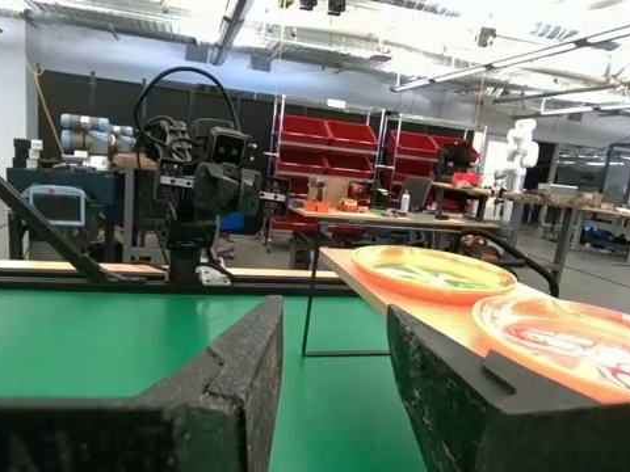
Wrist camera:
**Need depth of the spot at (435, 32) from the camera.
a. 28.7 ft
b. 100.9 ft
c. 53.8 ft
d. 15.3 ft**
d. 15.3 ft

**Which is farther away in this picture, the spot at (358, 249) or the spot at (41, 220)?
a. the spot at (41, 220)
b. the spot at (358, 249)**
a. the spot at (41, 220)

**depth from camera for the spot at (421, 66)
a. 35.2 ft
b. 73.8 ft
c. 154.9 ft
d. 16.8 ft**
d. 16.8 ft

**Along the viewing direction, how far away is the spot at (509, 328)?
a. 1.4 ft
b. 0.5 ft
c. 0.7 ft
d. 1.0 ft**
d. 1.0 ft

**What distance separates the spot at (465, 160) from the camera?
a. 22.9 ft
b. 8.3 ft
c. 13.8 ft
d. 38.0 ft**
c. 13.8 ft

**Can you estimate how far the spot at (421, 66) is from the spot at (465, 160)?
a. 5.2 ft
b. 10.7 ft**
a. 5.2 ft

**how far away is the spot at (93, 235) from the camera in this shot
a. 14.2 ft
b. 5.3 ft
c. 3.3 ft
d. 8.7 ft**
d. 8.7 ft

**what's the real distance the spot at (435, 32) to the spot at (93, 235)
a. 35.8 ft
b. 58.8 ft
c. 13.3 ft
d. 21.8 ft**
c. 13.3 ft

